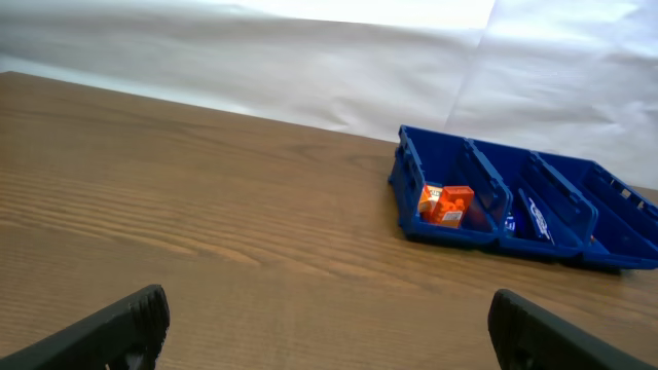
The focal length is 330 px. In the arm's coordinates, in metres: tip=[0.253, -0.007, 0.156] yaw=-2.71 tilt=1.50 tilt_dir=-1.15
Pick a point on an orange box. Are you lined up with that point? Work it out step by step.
Orange box: pixel (450, 209)
Going straight down, the gripper lands: below the image
Gap right in the image ≈ 0.154 m
Gap up in the image ≈ 0.258 m
Image right, in the arm's axes = (cos(yaw), sin(yaw)) = (cos(-2.71), sin(-2.71)) = (-0.908, -0.418)
Image up, in the arm's axes = (-sin(yaw), cos(yaw)) = (0.418, -0.908)
Move = gap right × image right + gap up × image up = 0.154 × (-0.908, -0.418) + 0.258 × (0.418, -0.908) = (-0.032, -0.299) m
New position = tip + move = (0.253, -0.007) + (-0.032, -0.299) = (0.221, -0.306) m
Length of the move = √((-0.032)² + (-0.299)²) = 0.301 m
Lined up (within 0.02 m)? 0.301 ≥ 0.02, so no
